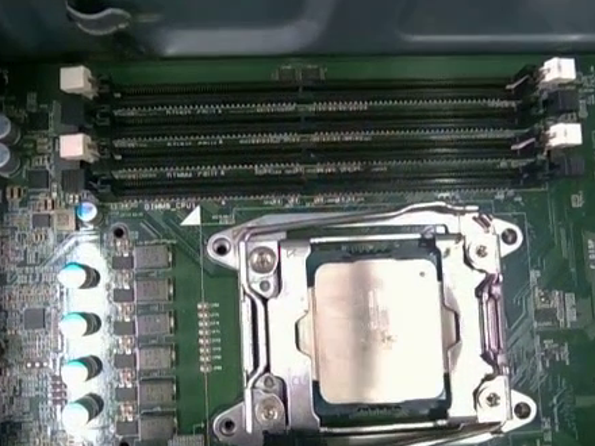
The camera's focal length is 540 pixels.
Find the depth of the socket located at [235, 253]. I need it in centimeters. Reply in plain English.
Looks like 17.0 cm.
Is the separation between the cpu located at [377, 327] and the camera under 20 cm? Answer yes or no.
yes
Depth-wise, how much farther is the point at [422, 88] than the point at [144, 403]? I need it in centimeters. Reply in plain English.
Around 2.8 cm deeper.
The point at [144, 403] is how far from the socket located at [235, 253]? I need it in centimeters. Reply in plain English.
About 5.4 cm, straight-line.
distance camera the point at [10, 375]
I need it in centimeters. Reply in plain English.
Roughly 15.8 cm from the viewpoint.
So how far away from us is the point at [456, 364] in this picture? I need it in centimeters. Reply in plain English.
Its depth is about 16.8 cm.
